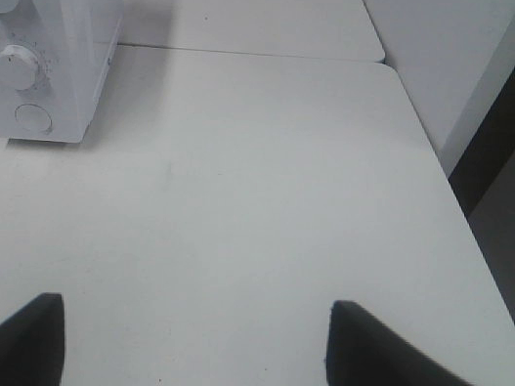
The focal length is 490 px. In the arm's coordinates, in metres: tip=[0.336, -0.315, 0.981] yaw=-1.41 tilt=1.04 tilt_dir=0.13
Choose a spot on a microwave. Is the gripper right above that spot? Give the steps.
Microwave: at (17, 56)
Where the gripper would land: below the image
Gap right in the image ≈ -0.149 m
Gap up in the image ≈ 0.326 m
Image right, in the arm's axes = (cos(yaw), sin(yaw)) = (cos(-1.41), sin(-1.41)) = (0.160, -0.987)
Image up, in the arm's axes = (-sin(yaw), cos(yaw)) = (0.987, 0.160)
Move = gap right × image right + gap up × image up = -0.149 × (0.160, -0.987) + 0.326 × (0.987, 0.160) = (0.298, 0.199) m
New position = tip + move = (0.336, -0.315) + (0.298, 0.199) = (0.634, -0.116) m
Distance to move = √(0.298² + 0.199²) = 0.358 m
Lined up (within 0.02 m)? 0.358 ≥ 0.02, so no
